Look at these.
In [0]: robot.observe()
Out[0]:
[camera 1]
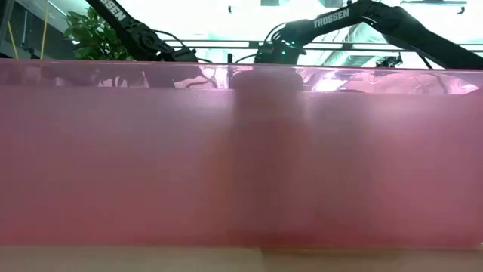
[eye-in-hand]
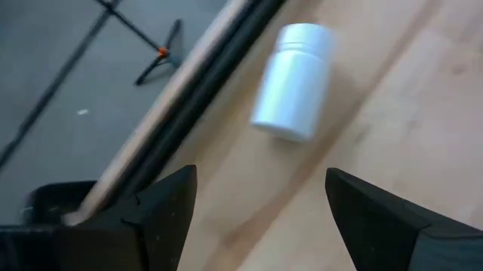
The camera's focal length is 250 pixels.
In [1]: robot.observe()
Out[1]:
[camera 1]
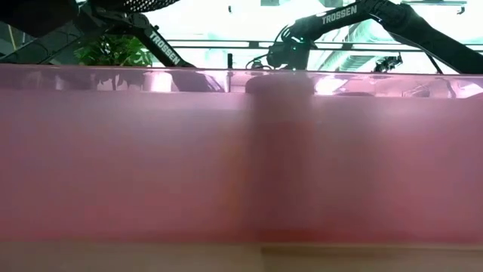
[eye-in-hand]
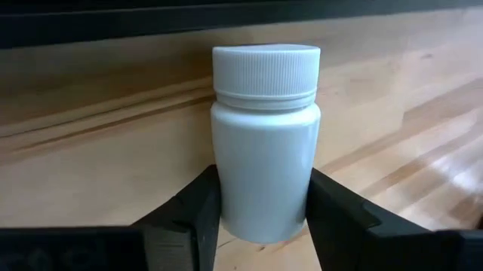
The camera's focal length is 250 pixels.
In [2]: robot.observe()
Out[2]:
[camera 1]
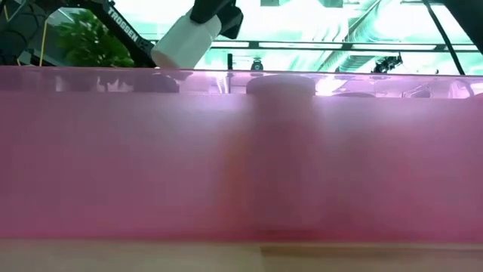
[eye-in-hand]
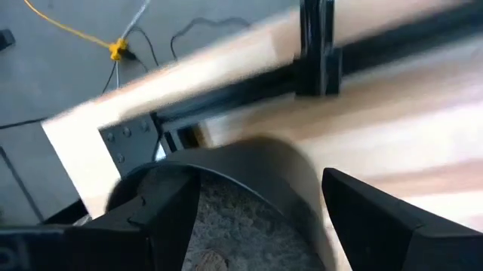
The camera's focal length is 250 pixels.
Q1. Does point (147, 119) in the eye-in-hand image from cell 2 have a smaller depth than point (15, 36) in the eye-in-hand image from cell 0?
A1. yes

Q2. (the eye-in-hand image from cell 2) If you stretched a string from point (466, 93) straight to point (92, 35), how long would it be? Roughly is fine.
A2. 146 centimetres

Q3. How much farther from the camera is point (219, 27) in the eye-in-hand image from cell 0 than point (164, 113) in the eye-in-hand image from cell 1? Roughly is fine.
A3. 11 centimetres

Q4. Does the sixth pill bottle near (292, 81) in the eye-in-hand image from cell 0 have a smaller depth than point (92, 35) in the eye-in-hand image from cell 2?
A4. yes

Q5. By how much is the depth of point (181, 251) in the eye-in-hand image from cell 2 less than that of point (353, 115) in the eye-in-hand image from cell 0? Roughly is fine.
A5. 9 centimetres

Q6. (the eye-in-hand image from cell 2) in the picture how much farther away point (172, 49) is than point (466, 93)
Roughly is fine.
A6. 95 centimetres

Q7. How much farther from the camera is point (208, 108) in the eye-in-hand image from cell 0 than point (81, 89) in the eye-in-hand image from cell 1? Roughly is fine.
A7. 12 centimetres

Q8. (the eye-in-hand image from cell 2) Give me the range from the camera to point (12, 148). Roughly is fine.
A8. 173 centimetres

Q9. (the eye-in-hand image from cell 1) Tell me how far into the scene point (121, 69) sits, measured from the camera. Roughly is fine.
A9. 8 centimetres

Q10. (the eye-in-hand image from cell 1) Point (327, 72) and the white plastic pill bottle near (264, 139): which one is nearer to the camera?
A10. the white plastic pill bottle near (264, 139)

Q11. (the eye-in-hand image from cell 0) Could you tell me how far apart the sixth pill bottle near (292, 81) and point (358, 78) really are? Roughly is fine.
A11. 6 centimetres

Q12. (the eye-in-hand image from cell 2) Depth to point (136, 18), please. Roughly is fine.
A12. 109 centimetres

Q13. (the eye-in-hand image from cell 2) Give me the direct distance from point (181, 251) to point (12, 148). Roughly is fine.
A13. 232 centimetres

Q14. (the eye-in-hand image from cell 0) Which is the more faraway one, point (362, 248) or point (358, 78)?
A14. point (358, 78)

